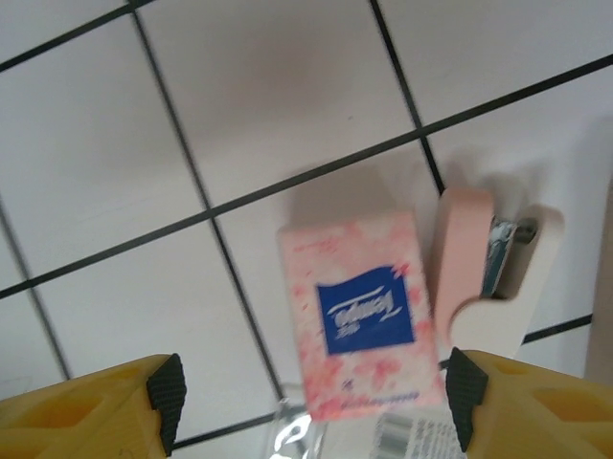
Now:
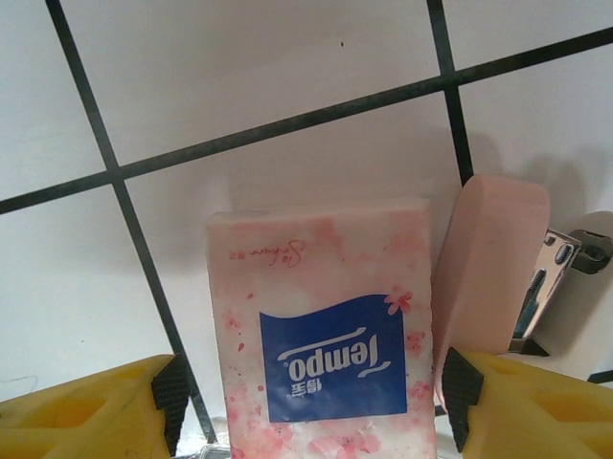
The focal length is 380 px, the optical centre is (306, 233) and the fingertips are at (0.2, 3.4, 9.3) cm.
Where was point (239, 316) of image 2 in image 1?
[302, 287]
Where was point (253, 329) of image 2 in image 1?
[311, 295]
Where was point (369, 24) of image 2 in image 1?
[364, 103]
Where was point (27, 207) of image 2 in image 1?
[150, 242]
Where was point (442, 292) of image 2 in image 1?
[430, 263]
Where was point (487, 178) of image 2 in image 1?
[451, 189]
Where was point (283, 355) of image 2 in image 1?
[331, 310]
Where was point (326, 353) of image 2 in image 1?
[358, 306]
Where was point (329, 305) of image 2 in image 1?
[358, 274]
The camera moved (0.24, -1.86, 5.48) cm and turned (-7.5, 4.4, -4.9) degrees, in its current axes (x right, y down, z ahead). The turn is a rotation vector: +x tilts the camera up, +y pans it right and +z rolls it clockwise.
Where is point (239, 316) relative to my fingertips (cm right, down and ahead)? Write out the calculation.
In image 1: (302, 287)
Lens distortion: small
With the camera's turn undone = (302, 287) rotated by (7.5, -4.4, 4.9) degrees = (270, 235)
Disparity in y = 235 - 316 = -81 px
Pixels from centre = 235 - 233 = 2 px
Depth = (focal length · move down - pixels from centre · move ahead) / disparity = (380 · (-1.86) - 2 · 5.48) / (-81) = (-706.8 - 10.96) / (-81) = -717.76 / (-81) = 8.9 cm
Right of the camera = (x - centre x) · depth / focal length = (239 - 306) · 8.9 / 380 = -1.6 cm
Down from the camera = (y - centre y) · depth / focal length = (316 - 233) · 8.9 / 380 = 1.9 cm
From the fingertips = (right, down, depth) - fingertips = (-1.6, 1.9, 8.9) - (0.2, 3.4, 9.3) = (-1.8, -1.5, -0.4) cm
Between the fingers? maybe
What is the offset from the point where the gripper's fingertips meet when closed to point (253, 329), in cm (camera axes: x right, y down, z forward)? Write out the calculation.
In image 1: (311, 295)
Lens distortion: small
With the camera's turn undone = (311, 295) rotated by (7.5, -4.4, 4.9) degrees = (279, 244)
Disparity in y = 244 - 329 = -85 px
Pixels from centre = 244 - 233 = 11 px
Depth = (focal length · move down - pixels from centre · move ahead) / disparity = (380 · (-1.86) - 11 · 5.48) / (-85) = (-706.8 - 60.28) / (-85) = -767.08 / (-85) = 9.0 cm
Right of the camera = (x - centre x) · depth / focal length = (253 - 306) · 9.0 / 380 = -1.3 cm
Down from the camera = (y - centre y) · depth / focal length = (329 - 233) · 9.0 / 380 = 2.3 cm
From the fingertips = (right, down, depth) - fingertips = (-1.3, 2.3, 9.0) - (0.2, 3.4, 9.3) = (-1.5, -1.1, -0.3) cm
Between the fingers? maybe
